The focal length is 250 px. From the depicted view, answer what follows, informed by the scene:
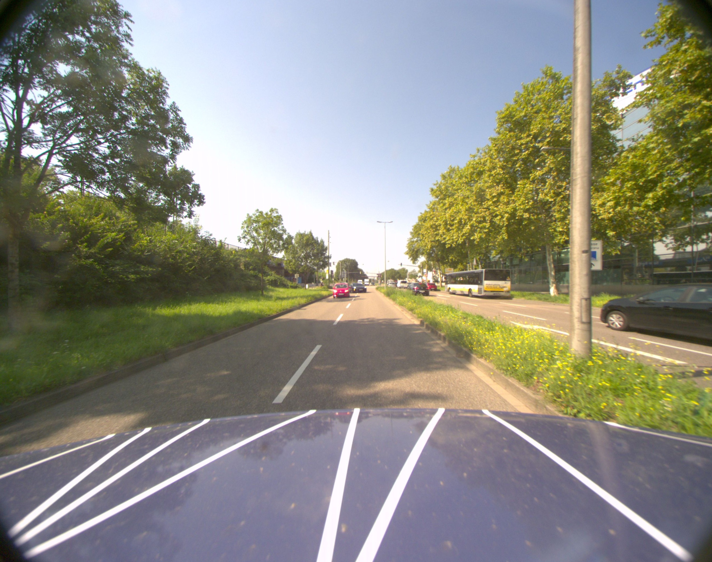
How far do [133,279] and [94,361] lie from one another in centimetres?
734

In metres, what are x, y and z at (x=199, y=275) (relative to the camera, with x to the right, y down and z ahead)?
(-10.52, -0.58, 16.67)

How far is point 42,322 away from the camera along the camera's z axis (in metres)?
7.50

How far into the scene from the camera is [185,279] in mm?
15520

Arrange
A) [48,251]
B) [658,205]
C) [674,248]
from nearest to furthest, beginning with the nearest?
[48,251] → [658,205] → [674,248]

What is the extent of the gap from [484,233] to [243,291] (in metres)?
20.9

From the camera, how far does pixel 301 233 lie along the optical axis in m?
35.2

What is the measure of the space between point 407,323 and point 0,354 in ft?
34.0

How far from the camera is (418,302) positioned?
14.6 meters

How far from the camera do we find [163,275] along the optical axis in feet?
42.4

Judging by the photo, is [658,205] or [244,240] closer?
[658,205]

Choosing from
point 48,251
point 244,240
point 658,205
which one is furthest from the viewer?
point 244,240

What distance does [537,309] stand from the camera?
15.0 m

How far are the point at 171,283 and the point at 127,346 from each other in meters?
8.86

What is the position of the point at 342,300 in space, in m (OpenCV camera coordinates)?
(-1.26, 1.49, 21.98)

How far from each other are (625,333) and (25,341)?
16465mm

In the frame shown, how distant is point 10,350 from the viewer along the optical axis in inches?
210

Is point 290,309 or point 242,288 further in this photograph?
point 242,288

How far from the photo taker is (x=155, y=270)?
1262 cm

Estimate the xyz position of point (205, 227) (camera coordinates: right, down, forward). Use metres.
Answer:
(-15.92, -5.88, 26.10)

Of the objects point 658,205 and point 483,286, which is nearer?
point 658,205

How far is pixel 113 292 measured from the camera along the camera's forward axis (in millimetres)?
9991

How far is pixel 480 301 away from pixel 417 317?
13899mm
